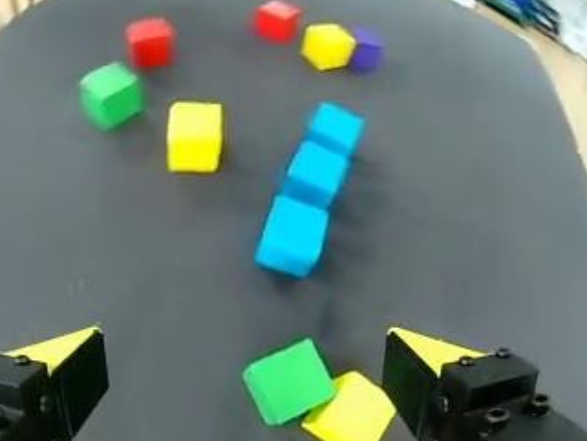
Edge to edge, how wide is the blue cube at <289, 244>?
roughly 3.1 cm
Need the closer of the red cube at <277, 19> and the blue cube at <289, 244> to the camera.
The blue cube is the nearer one.
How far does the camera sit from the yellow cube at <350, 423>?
About 14.6 cm.
